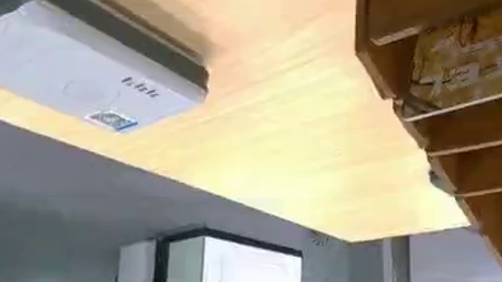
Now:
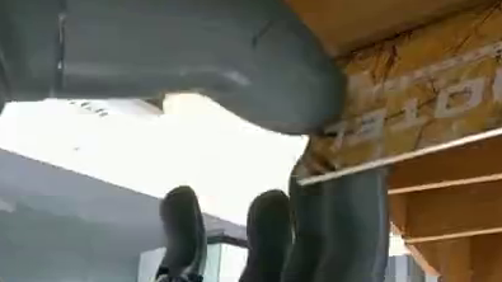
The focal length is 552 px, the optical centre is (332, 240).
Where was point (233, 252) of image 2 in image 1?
[216, 244]
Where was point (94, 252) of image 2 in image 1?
[75, 247]
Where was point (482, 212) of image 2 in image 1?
out of view
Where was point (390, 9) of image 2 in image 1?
out of view
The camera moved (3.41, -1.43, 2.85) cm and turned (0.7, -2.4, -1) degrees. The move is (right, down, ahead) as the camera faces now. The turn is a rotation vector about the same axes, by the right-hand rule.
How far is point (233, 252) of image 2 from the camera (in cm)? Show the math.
Same point in image 1: (216, 244)
Lens distortion: small
Without the rotation = (216, 244) rotated by (-0.7, 2.4, 1) degrees = (240, 249)
Shift in x = 240 - 233 = 7 px, too small to triangulate
Depth by eye ≈ 303.3 cm
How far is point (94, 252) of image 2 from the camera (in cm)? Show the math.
Same point in image 1: (75, 247)
Lens distortion: small
Without the rotation = (75, 247) rotated by (-0.7, 2.4, 1) degrees = (102, 249)
Shift in x = 102 - 94 = 8 px, too small to triangulate
Depth by eye ≈ 321.3 cm
